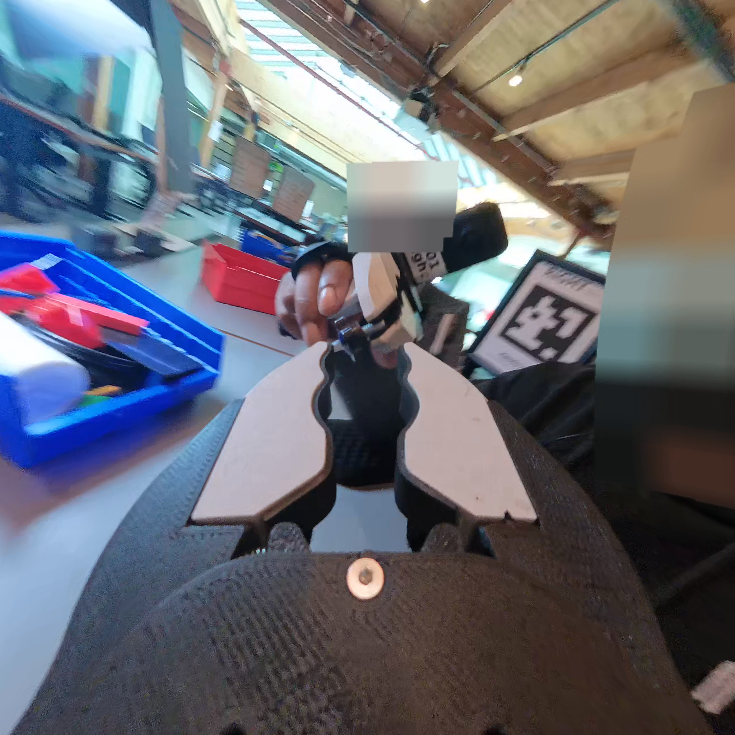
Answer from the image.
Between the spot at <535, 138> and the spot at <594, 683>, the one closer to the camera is the spot at <594, 683>.
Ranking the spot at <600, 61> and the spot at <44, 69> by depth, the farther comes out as the spot at <44, 69>.
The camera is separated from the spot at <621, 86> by 9 feet.
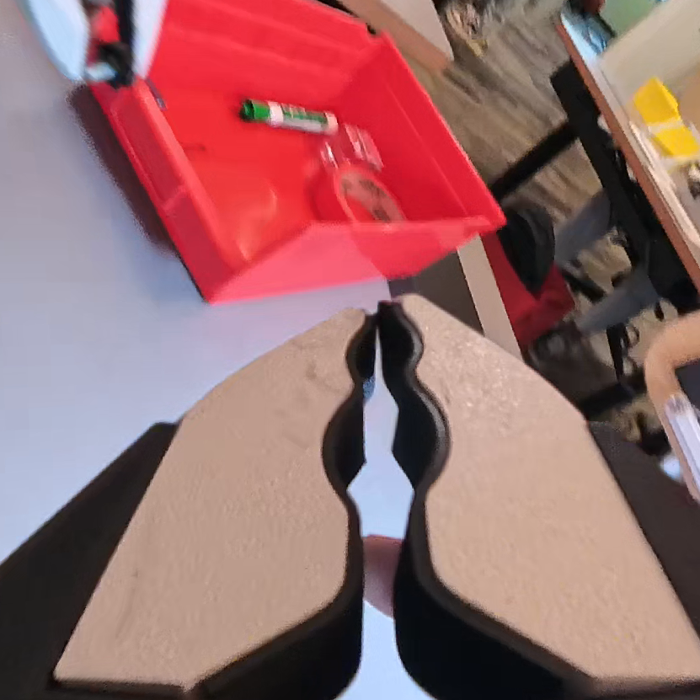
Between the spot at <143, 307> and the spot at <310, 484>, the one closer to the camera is the spot at <310, 484>.
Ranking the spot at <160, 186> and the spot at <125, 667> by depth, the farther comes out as the spot at <160, 186>.
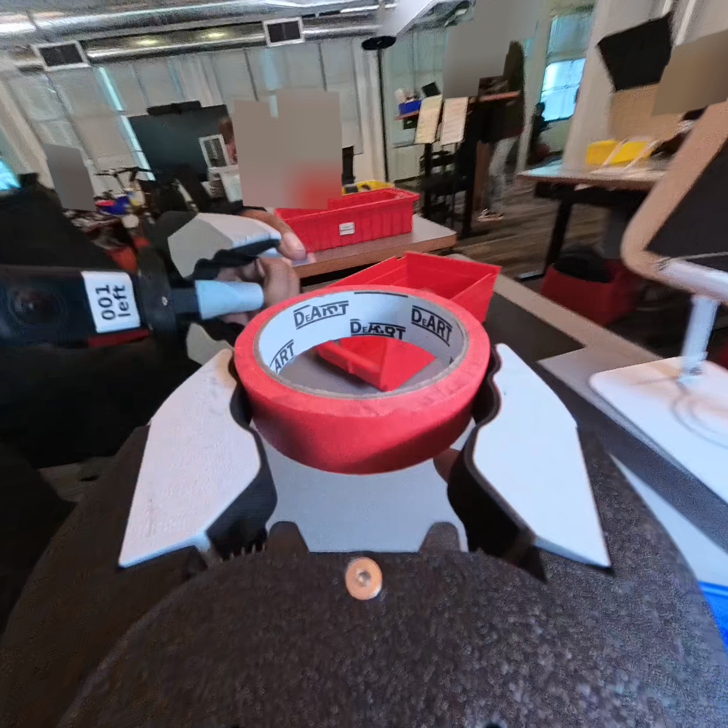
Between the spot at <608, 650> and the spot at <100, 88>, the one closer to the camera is the spot at <608, 650>.
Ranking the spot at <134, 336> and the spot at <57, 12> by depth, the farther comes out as the spot at <57, 12>.
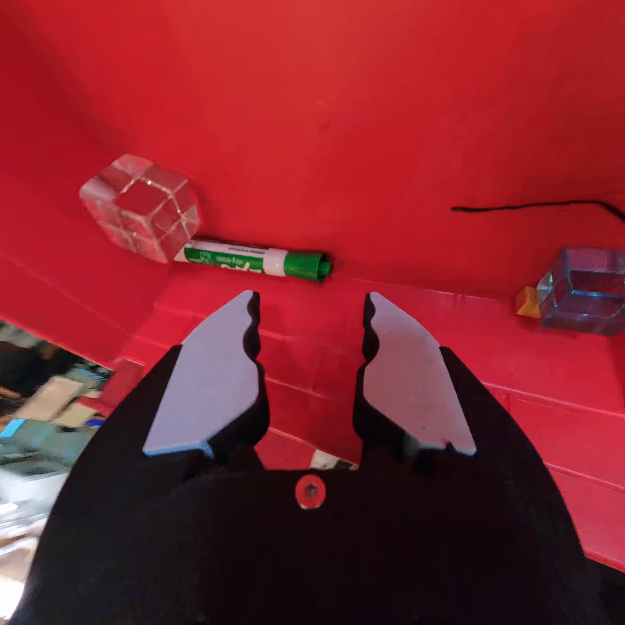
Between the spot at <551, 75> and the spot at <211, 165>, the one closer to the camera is the spot at <551, 75>.
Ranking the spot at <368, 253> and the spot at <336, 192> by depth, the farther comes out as the spot at <368, 253>.
